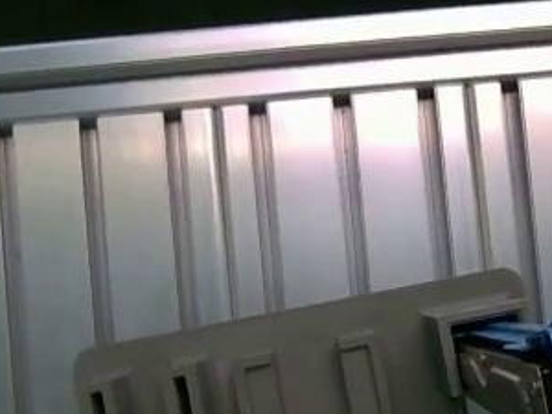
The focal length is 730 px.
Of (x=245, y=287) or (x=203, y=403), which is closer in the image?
(x=203, y=403)

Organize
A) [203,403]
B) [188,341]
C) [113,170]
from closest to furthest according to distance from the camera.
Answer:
[203,403]
[188,341]
[113,170]

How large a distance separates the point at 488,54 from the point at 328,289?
0.13 metres

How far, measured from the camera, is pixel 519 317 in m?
0.29

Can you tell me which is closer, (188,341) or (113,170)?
(188,341)

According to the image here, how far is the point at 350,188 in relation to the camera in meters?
0.34

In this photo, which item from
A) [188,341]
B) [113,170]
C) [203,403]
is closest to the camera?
[203,403]

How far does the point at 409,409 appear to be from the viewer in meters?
0.32

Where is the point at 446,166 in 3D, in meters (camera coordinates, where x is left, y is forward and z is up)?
(-0.079, 0.336, 0.019)

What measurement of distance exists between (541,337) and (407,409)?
145 millimetres

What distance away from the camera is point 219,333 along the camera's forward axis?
32.8 centimetres

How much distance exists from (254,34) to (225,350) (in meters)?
0.15

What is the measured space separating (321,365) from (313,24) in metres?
0.16

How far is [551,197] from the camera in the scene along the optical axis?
12.98 inches

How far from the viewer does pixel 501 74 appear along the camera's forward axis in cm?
33.9

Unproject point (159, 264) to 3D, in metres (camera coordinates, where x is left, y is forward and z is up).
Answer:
(0.053, 0.342, -0.027)

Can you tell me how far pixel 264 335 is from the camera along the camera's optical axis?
0.33 m

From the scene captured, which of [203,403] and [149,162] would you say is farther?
[149,162]

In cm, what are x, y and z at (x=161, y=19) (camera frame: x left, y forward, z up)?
(17.8, 120.8, 29.4)

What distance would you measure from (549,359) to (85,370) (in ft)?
0.72

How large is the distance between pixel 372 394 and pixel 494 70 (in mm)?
161

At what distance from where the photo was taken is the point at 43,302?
1.130ft

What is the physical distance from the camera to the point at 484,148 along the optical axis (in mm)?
335
